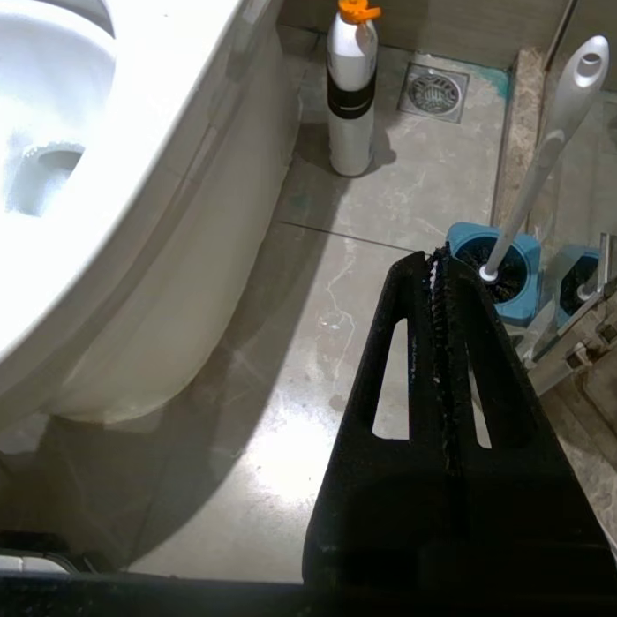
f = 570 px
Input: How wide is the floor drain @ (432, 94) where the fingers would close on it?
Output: ~9.6 cm.
